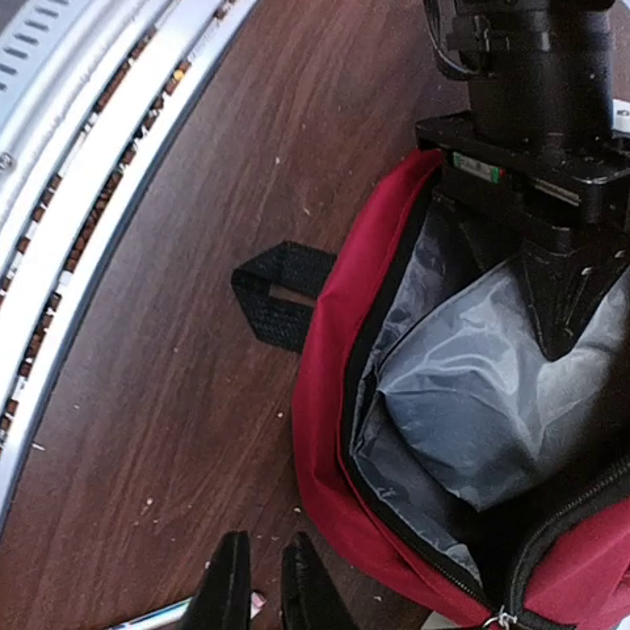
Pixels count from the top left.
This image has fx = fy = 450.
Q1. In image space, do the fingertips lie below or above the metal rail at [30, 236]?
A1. below

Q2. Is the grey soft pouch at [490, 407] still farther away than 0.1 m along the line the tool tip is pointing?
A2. no

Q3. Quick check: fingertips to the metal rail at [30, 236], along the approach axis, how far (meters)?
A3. roughly 0.151 m

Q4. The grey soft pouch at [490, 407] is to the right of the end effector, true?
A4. yes

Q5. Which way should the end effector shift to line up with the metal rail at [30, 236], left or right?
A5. left

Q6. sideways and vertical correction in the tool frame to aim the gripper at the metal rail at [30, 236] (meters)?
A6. left: 0.125 m / up: 0.037 m

